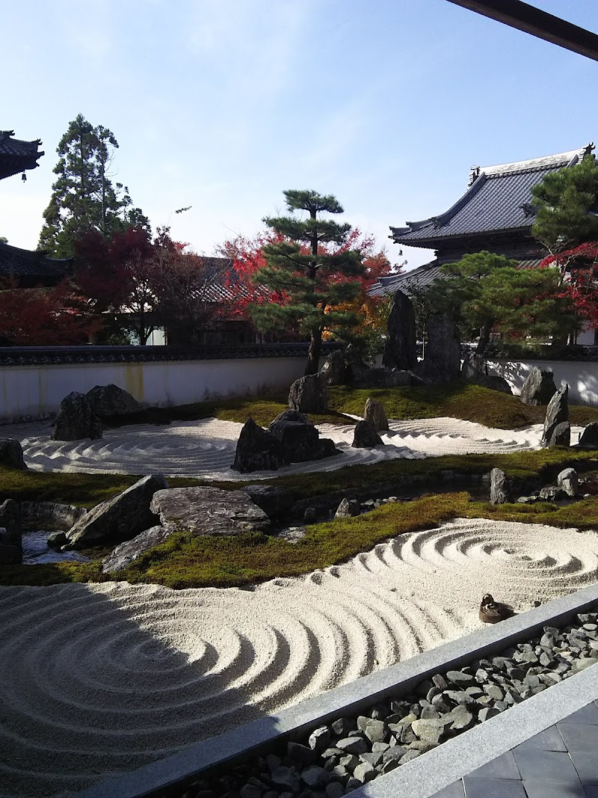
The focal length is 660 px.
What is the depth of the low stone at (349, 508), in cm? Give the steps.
Edges: (335, 512), (361, 512)
Real span: about 32.8 cm
Span in pixels = 361 - 335 = 26 px
Depth = focal length * real span / span in pixels = 660 * 32.8 / 26 = 832.6 cm
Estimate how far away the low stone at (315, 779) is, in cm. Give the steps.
Edges: (300, 777), (330, 777)
Real span: about 13.7 cm
Span in pixels = 330 - 300 = 30 px
Depth = focal length * real span / span in pixels = 660 * 13.7 / 30 = 301.4 cm
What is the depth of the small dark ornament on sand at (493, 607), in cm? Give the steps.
Edges: (478, 612), (514, 612)
Real span: about 26.7 cm
Span in pixels = 514 - 478 = 36 px
Depth = focal length * real span / span in pixels = 660 * 26.7 / 36 = 489.5 cm
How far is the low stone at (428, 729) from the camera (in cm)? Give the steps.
Edges: (411, 728), (444, 728)
Real span: about 17.2 cm
Span in pixels = 444 - 411 = 33 px
Depth = focal length * real span / span in pixels = 660 * 17.2 / 33 = 344.0 cm
